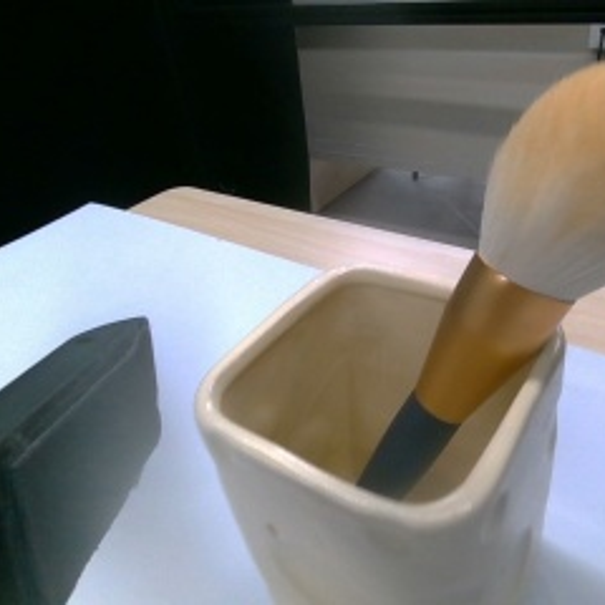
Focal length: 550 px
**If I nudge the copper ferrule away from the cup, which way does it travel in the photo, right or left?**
Right

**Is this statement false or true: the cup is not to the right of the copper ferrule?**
True

